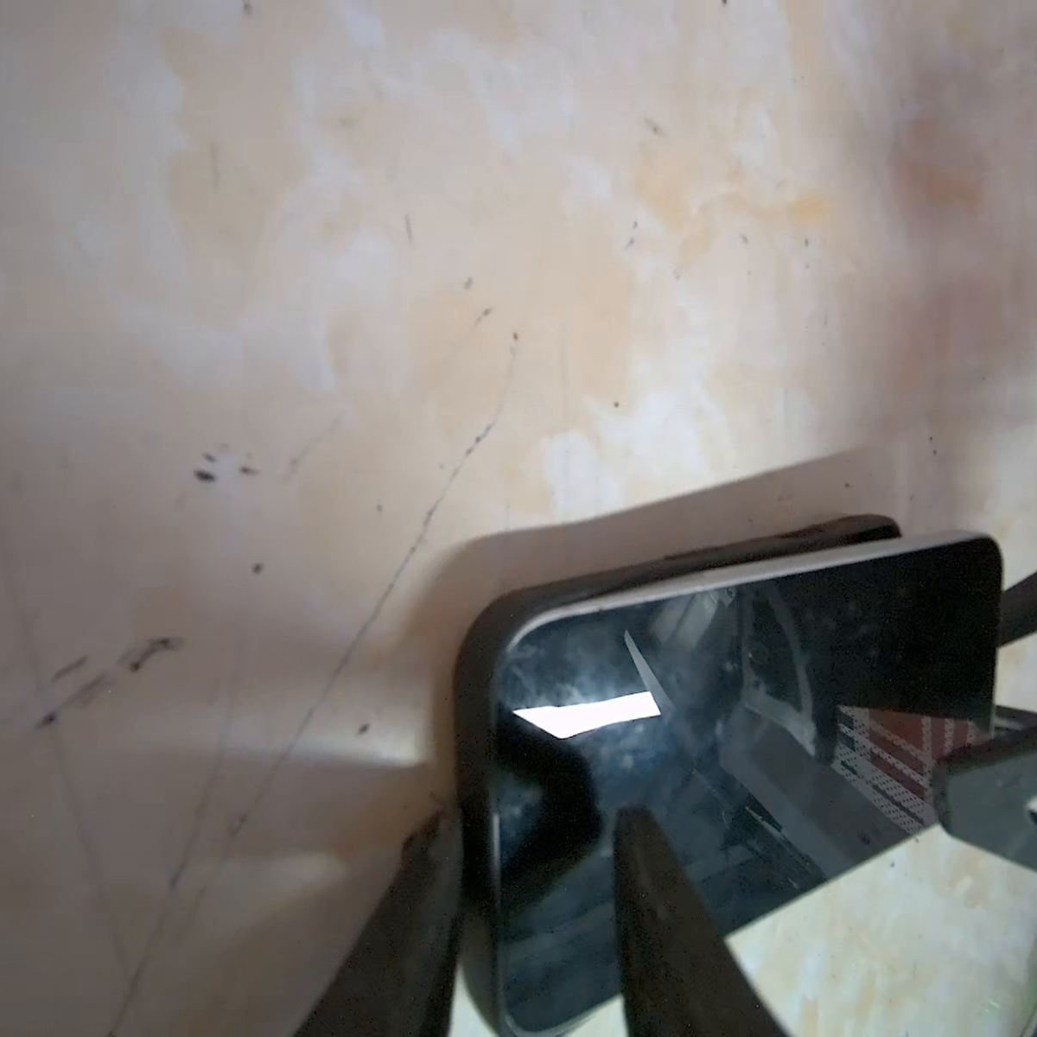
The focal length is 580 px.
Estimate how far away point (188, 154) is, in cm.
7.3
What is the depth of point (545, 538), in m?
0.108
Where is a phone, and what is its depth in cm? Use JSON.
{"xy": [758, 685], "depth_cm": 11.6}
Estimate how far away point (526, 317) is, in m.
0.103
